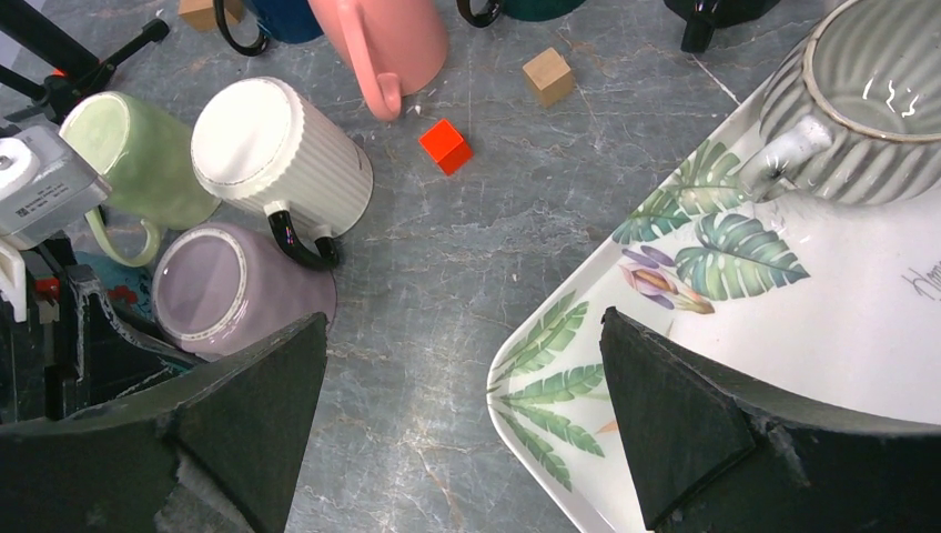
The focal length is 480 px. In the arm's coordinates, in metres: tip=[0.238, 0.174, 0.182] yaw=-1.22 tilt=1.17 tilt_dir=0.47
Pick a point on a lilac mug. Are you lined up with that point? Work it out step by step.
Lilac mug: at (233, 291)
Spot straight below the gripper: (537, 360)
Error right in the picture: about -0.168 m
Error up in the picture: about 0.037 m
Picture right, in the arm's axes = (cos(yaw), sin(yaw)) = (cos(-1.22), sin(-1.22)) = (0.344, -0.939)
Picture up, in the arm's axes = (-sin(yaw), cos(yaw)) = (0.939, 0.344)
Move = error right * picture right + error up * picture up = -0.168 * (0.344, -0.939) + 0.037 * (0.939, 0.344) = (-0.023, 0.170) m
Target = tip + move = (0.238, 0.174) + (-0.023, 0.170) = (0.215, 0.344) m
Distance to move = sqrt((-0.023)^2 + 0.170^2) = 0.172 m
Lined up (within 0.02 m)? 0.172 >= 0.02, so no
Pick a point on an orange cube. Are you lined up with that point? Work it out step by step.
Orange cube: at (442, 141)
Spot straight below the gripper: (537, 360)
Error right in the picture: about -0.059 m
Error up in the picture: about 0.151 m
Picture right, in the arm's axes = (cos(yaw), sin(yaw)) = (cos(-1.22), sin(-1.22)) = (0.344, -0.939)
Picture up, in the arm's axes = (-sin(yaw), cos(yaw)) = (0.939, 0.344)
Move = error right * picture right + error up * picture up = -0.059 * (0.344, -0.939) + 0.151 * (0.939, 0.344) = (0.121, 0.107) m
Target = tip + move = (0.238, 0.174) + (0.121, 0.107) = (0.359, 0.281) m
Distance to move = sqrt(0.121^2 + 0.107^2) = 0.162 m
Lined up (within 0.02 m)? 0.162 >= 0.02, so no
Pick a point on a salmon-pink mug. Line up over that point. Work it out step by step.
Salmon-pink mug: at (386, 33)
Spot straight below the gripper: (537, 360)
Error right in the picture: about -0.087 m
Error up in the picture: about 0.216 m
Picture right, in the arm's axes = (cos(yaw), sin(yaw)) = (cos(-1.22), sin(-1.22)) = (0.344, -0.939)
Picture up, in the arm's axes = (-sin(yaw), cos(yaw)) = (0.939, 0.344)
Move = error right * picture right + error up * picture up = -0.087 * (0.344, -0.939) + 0.216 * (0.939, 0.344) = (0.173, 0.156) m
Target = tip + move = (0.238, 0.174) + (0.173, 0.156) = (0.411, 0.330) m
Distance to move = sqrt(0.173^2 + 0.156^2) = 0.233 m
Already lined up (within 0.02 m)? 0.233 >= 0.02, so no
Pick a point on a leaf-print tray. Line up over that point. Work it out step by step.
Leaf-print tray: at (651, 278)
Spot straight below the gripper: (537, 360)
Error right in the picture: about 0.073 m
Error up in the picture: about 0.049 m
Picture right, in the arm's axes = (cos(yaw), sin(yaw)) = (cos(-1.22), sin(-1.22)) = (0.344, -0.939)
Picture up, in the arm's axes = (-sin(yaw), cos(yaw)) = (0.939, 0.344)
Move = error right * picture right + error up * picture up = 0.073 * (0.344, -0.939) + 0.049 * (0.939, 0.344) = (0.071, -0.052) m
Target = tip + move = (0.238, 0.174) + (0.071, -0.052) = (0.309, 0.122) m
Distance to move = sqrt(0.071^2 + (-0.052)^2) = 0.088 m
Already lined up (within 0.02 m)? 0.088 >= 0.02, so no
